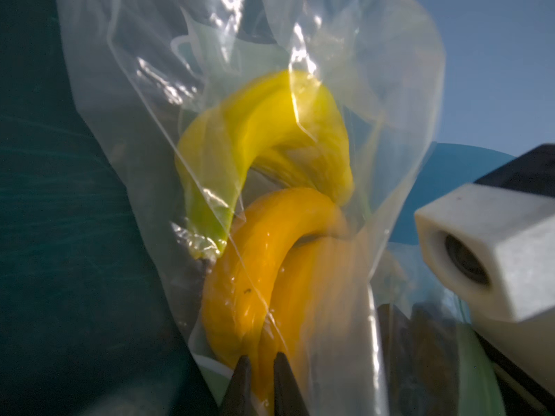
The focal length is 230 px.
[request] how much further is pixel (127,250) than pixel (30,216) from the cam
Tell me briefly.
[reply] Estimated 0.020 metres.
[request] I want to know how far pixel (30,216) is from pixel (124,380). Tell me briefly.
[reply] The distance is about 0.056 metres.
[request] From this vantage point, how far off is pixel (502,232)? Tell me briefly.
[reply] Close to 0.064 metres.
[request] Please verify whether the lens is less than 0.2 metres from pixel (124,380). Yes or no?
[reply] yes
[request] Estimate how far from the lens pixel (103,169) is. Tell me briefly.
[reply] Depth: 0.083 metres.
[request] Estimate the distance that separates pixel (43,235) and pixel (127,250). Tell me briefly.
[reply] roughly 0.024 metres
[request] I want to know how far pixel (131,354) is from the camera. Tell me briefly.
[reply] 0.075 metres.
